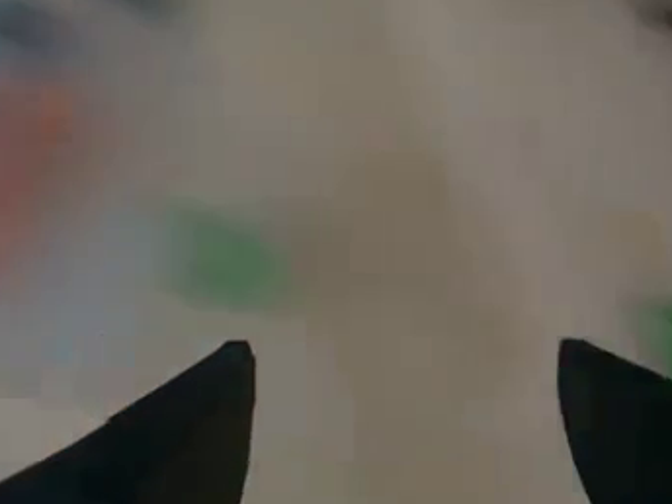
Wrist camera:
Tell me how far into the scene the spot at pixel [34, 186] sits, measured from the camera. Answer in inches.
14.9 inches.
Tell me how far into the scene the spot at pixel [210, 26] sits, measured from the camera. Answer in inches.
15.2 inches.
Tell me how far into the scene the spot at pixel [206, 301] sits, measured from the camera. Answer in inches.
13.3 inches.
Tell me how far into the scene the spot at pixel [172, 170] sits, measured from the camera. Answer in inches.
14.3 inches.
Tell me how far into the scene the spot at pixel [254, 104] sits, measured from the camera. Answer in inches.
14.4 inches.
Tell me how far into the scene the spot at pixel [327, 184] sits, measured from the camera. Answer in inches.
13.5 inches.
